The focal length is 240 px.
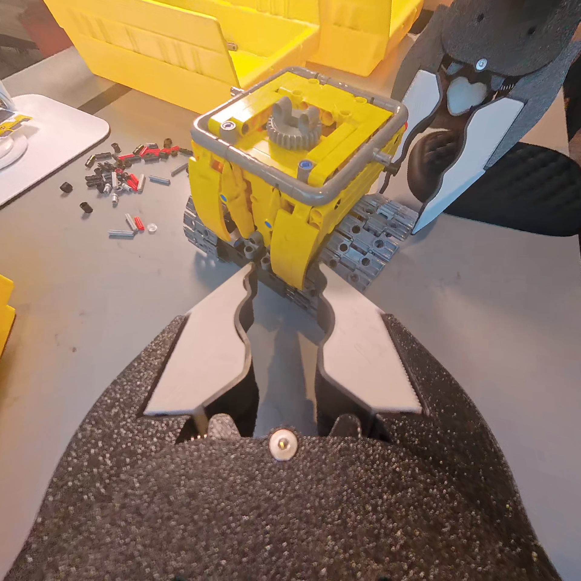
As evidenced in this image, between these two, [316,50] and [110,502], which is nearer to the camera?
[110,502]

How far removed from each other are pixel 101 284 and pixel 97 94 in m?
0.321

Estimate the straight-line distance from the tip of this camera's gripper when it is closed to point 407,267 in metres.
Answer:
0.131

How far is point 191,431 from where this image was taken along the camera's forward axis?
6.0 cm

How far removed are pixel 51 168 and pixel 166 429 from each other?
354 millimetres

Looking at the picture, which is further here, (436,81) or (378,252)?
(436,81)

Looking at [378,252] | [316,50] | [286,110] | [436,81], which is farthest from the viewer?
[316,50]

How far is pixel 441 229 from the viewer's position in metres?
0.248

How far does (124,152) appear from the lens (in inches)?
11.40

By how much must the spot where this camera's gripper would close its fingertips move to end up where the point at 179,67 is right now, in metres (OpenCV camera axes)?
(-0.128, -0.243, 0.129)

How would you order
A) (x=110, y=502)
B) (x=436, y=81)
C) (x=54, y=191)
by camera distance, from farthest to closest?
(x=54, y=191) → (x=436, y=81) → (x=110, y=502)

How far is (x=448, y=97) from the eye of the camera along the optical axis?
0.642ft

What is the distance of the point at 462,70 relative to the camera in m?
0.171

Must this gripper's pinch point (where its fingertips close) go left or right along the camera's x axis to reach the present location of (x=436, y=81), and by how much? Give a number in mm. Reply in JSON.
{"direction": "right", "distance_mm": 104}

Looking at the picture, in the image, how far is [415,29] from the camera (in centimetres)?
46.9

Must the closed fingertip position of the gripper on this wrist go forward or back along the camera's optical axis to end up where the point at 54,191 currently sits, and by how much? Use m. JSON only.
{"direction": "forward", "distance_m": 0.104}

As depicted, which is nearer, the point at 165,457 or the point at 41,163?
the point at 165,457

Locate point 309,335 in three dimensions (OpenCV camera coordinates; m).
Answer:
(0.015, 0.036, 0.194)

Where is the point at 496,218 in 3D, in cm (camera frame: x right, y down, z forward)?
(20.7, -7.3, 24.6)

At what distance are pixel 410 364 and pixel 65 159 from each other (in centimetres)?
39.2

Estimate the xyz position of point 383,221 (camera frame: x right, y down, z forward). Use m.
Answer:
(0.058, -0.043, 0.152)

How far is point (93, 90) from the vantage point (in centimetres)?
34.8

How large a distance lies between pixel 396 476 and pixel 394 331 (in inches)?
1.91

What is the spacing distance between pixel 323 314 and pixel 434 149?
0.282 metres

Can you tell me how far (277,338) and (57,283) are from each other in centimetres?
19.5

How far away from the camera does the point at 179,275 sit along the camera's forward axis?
21.6cm

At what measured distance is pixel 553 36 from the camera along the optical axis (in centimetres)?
14.4
